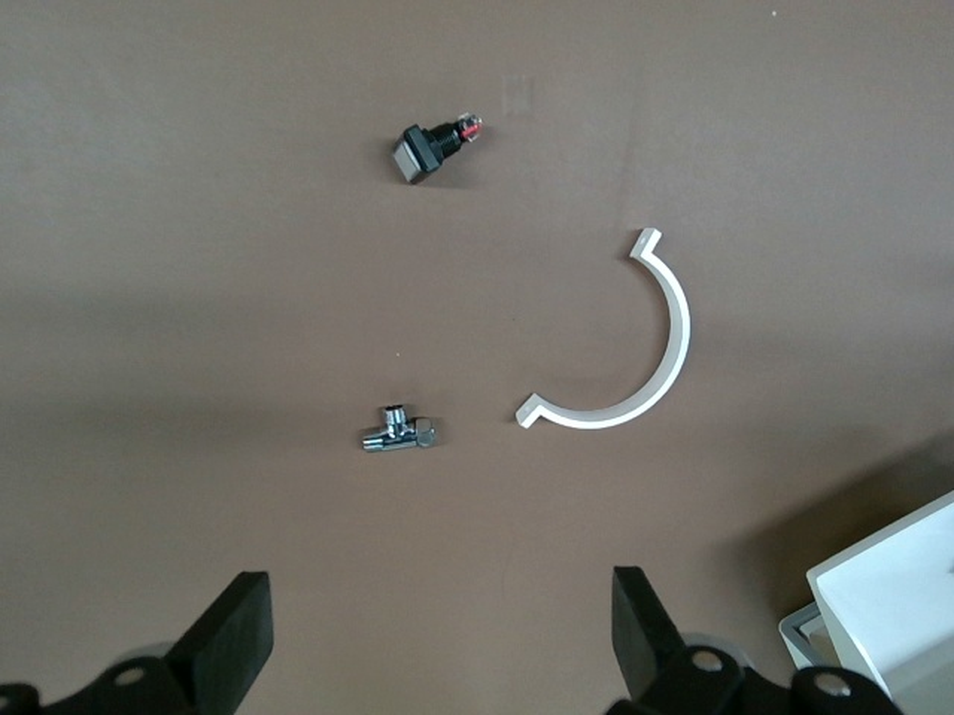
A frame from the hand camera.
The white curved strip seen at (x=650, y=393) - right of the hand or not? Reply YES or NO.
YES
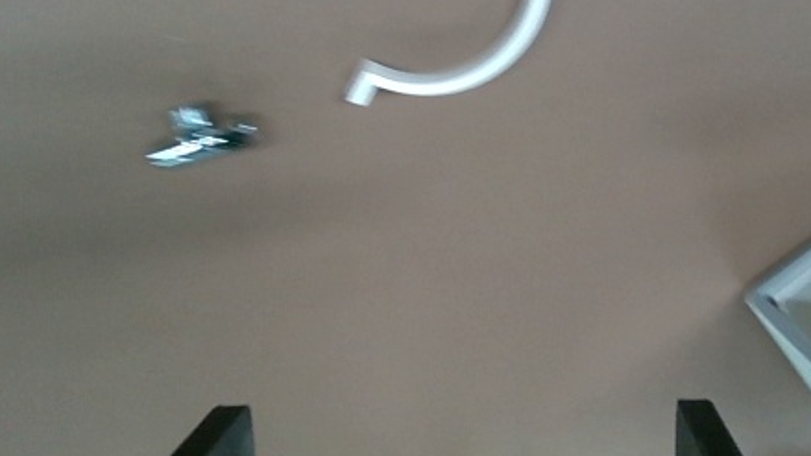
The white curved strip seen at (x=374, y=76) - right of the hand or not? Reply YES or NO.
NO
